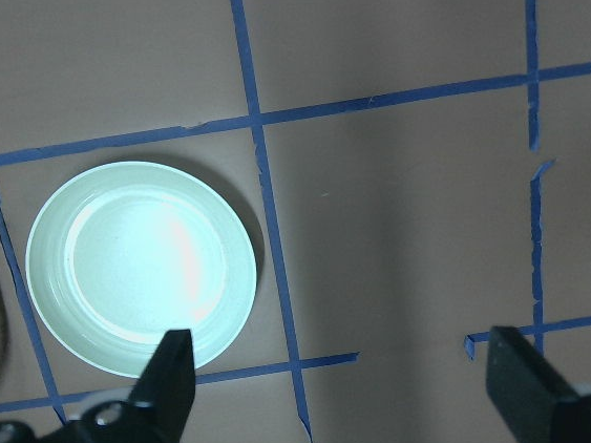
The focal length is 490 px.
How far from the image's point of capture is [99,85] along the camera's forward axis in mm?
406

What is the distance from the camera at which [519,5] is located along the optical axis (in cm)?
39.4

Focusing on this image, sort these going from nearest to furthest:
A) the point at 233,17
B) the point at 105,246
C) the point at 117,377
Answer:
the point at 233,17
the point at 105,246
the point at 117,377

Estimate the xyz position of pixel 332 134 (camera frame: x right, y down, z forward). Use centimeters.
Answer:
(3.1, -7.4, 41.9)

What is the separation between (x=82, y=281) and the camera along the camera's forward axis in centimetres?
44.2

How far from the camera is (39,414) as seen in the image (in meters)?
0.483

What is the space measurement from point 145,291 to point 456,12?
14.06 inches

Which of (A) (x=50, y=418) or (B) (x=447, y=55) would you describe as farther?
(A) (x=50, y=418)

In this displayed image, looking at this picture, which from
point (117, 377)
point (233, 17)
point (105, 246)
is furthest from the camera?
point (117, 377)

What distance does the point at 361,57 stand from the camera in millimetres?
403

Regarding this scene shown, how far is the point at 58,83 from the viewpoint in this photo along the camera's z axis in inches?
15.94

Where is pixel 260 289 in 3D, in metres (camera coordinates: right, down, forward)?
(-0.032, 0.062, 0.454)

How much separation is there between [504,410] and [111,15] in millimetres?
394

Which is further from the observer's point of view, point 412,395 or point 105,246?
point 412,395

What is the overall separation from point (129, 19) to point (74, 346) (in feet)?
0.934

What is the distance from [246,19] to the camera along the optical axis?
1.294 ft

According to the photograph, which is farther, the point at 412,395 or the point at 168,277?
the point at 412,395

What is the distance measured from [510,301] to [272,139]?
0.271 m

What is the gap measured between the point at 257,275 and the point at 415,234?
148 mm

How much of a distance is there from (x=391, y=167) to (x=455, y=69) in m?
0.096

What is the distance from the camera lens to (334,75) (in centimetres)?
40.6

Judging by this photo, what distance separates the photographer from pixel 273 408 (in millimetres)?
486

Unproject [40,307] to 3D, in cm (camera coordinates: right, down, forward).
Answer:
(-22.1, 7.4, 42.9)
